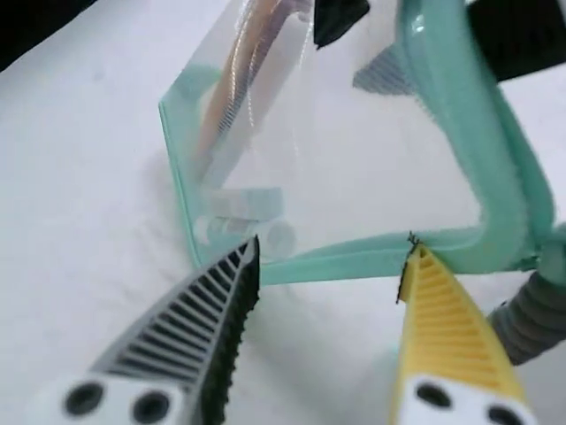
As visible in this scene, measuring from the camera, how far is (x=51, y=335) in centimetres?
27.7

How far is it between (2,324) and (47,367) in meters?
0.062

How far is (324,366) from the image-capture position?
8.76 inches

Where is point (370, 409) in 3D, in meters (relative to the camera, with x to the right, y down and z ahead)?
(0.045, 0.100, 0.205)

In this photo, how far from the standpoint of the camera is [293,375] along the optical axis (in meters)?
0.224

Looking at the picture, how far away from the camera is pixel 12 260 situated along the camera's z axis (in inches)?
12.66

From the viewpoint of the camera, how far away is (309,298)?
245 mm

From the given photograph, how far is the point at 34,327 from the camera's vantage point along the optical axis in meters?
0.285

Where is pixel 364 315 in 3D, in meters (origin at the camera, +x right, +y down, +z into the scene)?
(0.048, 0.059, 0.232)

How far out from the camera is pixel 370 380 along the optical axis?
213 millimetres

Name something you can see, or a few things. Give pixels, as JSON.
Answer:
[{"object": "tan pencil-like stick", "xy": [228, 93]}]

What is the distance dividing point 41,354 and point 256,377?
0.155 meters

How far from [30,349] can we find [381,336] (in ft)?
0.777

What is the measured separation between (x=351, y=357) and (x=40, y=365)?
206 millimetres

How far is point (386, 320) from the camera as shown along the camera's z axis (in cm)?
22.7
